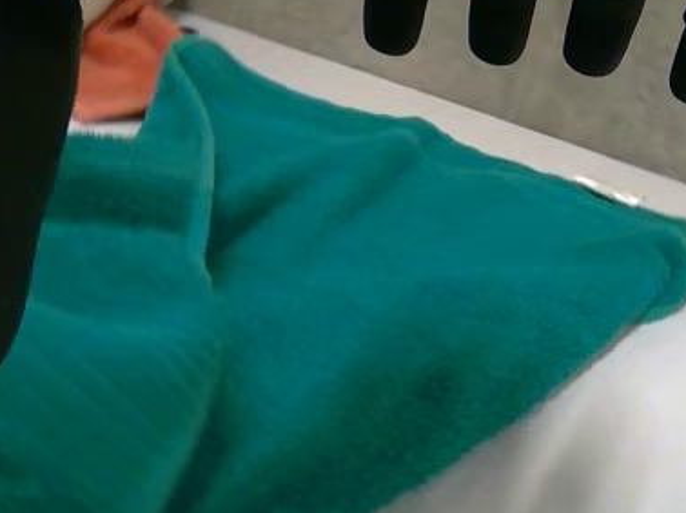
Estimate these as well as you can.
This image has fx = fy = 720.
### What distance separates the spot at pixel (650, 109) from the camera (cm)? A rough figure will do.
63

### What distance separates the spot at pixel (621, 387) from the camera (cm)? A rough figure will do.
27

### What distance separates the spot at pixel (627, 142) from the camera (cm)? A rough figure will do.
65

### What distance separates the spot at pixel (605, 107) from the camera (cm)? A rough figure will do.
65

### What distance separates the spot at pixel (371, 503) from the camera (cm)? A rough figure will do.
20

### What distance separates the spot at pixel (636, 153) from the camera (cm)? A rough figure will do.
65

